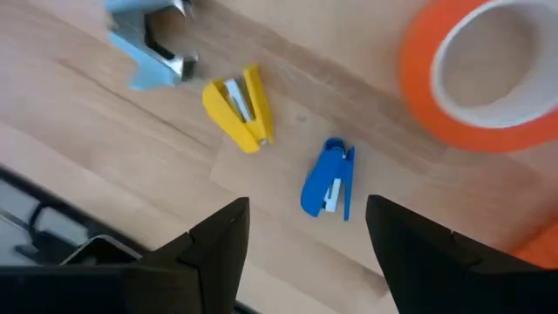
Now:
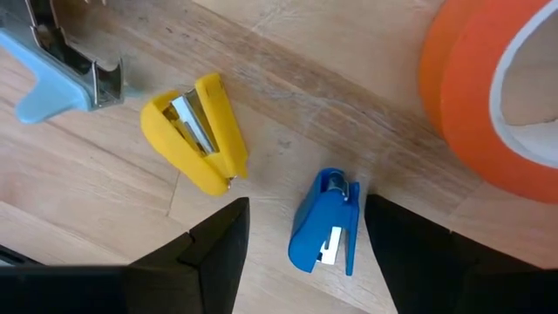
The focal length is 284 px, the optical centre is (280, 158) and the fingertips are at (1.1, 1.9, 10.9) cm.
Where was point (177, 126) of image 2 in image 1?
[228, 100]
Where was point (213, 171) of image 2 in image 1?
[250, 134]
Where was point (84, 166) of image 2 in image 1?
[148, 135]
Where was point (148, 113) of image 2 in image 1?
[209, 90]
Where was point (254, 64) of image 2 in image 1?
[282, 60]
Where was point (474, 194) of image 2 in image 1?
[442, 159]
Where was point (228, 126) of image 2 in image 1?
[263, 101]
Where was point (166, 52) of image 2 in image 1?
[221, 50]
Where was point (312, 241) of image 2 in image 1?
[318, 191]
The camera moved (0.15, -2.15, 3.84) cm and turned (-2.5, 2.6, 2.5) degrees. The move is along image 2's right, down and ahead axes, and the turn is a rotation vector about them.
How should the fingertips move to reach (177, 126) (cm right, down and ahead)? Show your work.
Match in image 1: (228, 100)
Lens distortion: small
With the camera's turn undone = (228, 100) rotated by (2.5, -2.6, -2.5) degrees = (211, 89)
Shift in y = 89 − 126 = -37 px
Pixels from centre = 89 − 158 = -69 px
Depth = (focal length × move down − pixels from centre × move ahead) / shift = (284 × (-2.15) − (-69) × 3.84) / (-37) = (-610.6 − (-264.96)) / (-37) = -345.64 / (-37) = 9.3 cm
Right of the camera = (x − centre x) × depth / focal length = (177 − 280) × 9.3 / 284 = -3.4 cm
Down from the camera = (y − centre y) × depth / focal length = (126 − 158) × 9.3 / 284 = -1.0 cm
From the fingertips = (right, down, depth) − fingertips = (-3.4, -1.0, 9.3) − (1.1, 1.9, 10.9) = (-4.5, -2.9, -1.6) cm
Between the fingers? no
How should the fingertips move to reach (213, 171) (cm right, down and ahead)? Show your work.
Match in image 1: (250, 134)
Lens distortion: small
With the camera's turn undone = (250, 134) rotated by (2.5, -2.6, -2.5) degrees = (235, 123)
Shift in y = 123 − 171 = -48 px
Pixels from centre = 123 − 158 = -35 px
Depth = (focal length × move down − pixels from centre × move ahead) / shift = (284 × (-2.15) − (-35) × 3.84) / (-48) = (-610.6 − (-134.4)) / (-48) = -476.2 / (-48) = 9.9 cm
Right of the camera = (x − centre x) × depth / focal length = (213 − 280) × 9.9 / 284 = -2.3 cm
Down from the camera = (y − centre y) × depth / focal length = (171 − 158) × 9.9 / 284 = 0.5 cm
From the fingertips = (right, down, depth) − fingertips = (-2.3, 0.5, 9.9) − (1.1, 1.9, 10.9) = (-3.4, -1.4, -1.0) cm
Between the fingers? maybe
